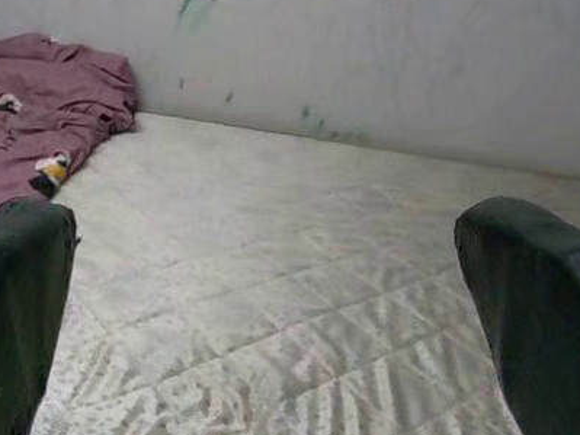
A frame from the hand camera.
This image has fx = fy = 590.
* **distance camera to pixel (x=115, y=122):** 47.4 in
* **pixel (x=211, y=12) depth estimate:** 50.6 in
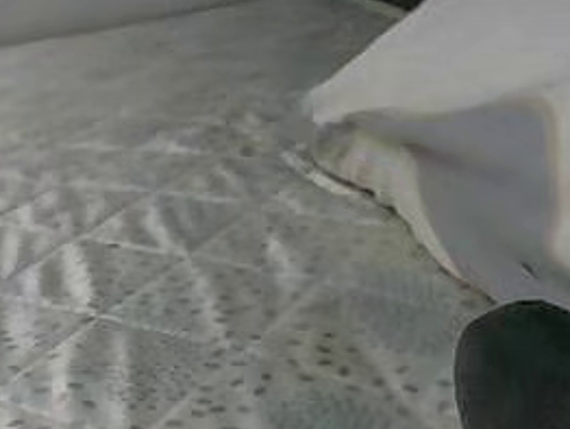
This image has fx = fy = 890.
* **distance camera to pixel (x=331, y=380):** 18.1 in
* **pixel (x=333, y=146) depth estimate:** 26.6 in
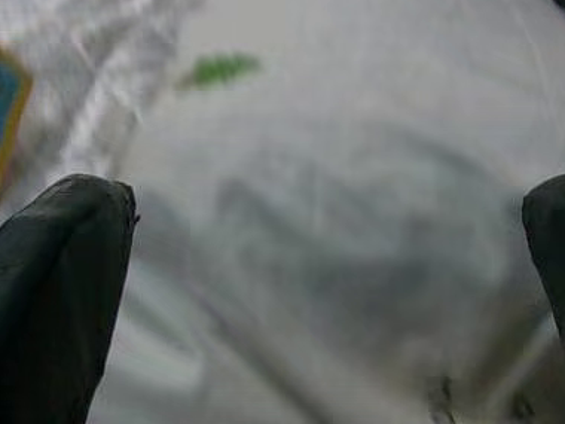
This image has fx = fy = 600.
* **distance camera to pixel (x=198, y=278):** 11.3 in
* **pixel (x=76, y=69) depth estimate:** 19.6 in
